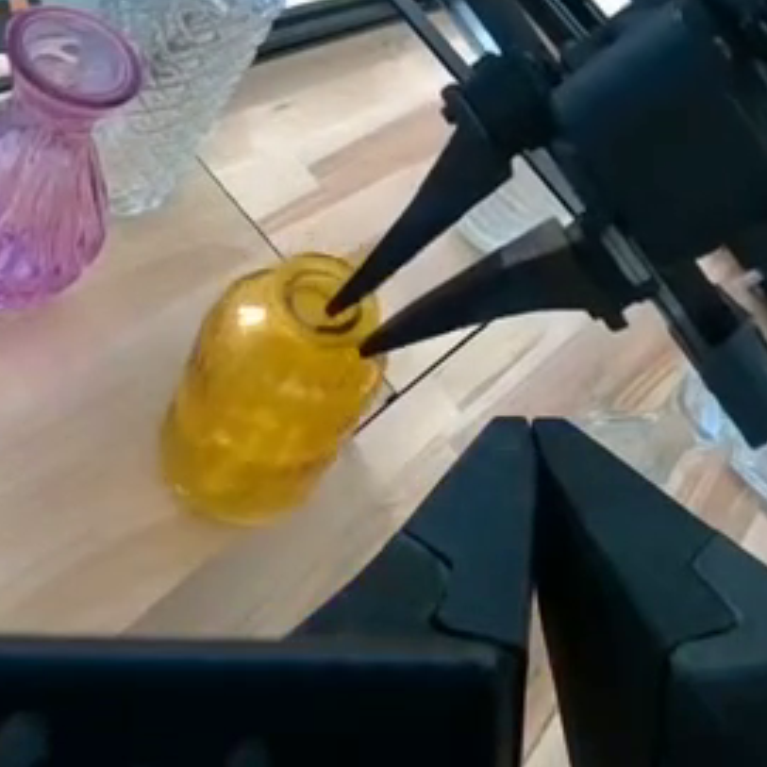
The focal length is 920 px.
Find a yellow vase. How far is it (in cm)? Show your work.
Pixel: (275, 389)
Endpoints: (197, 348), (354, 427)
Size in the image = sqrt((354 - 197)^2 + (427 - 348)^2) = 176 px
Actual size ≈ 5.4 cm
Depth = focal length * actual size / size in the image = 920 * 5.4 / 176 = 28.2 cm
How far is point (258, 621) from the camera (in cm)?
36.7
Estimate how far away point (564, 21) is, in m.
0.748
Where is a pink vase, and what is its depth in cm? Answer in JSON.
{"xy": [7, 191], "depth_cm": 27.6}
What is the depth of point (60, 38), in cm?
25.6
